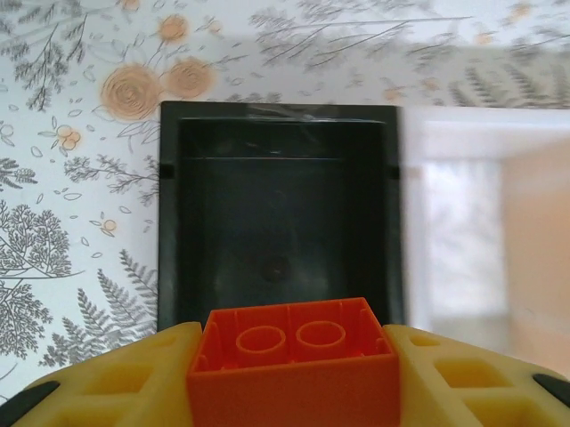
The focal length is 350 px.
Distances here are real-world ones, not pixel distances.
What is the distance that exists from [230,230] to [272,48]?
0.14 metres

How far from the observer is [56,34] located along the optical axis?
0.24 meters

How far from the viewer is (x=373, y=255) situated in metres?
0.19

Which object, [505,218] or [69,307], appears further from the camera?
[505,218]

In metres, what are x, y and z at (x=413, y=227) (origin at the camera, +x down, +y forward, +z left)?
(0.007, 0.173, -0.063)

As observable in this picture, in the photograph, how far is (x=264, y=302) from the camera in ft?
0.78

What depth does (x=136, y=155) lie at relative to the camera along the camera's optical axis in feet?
0.79

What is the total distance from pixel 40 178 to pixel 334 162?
203 mm

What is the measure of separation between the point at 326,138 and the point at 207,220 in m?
0.10

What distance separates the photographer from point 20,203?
0.759 ft

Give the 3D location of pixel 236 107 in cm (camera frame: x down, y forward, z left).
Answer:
(-5.2, 16.9, 2.5)

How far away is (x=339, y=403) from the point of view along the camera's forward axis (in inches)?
2.85

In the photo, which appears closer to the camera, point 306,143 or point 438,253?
point 306,143

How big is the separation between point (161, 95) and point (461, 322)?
0.889 feet

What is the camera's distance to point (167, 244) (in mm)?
166

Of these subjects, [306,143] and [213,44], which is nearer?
[306,143]

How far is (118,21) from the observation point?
244mm
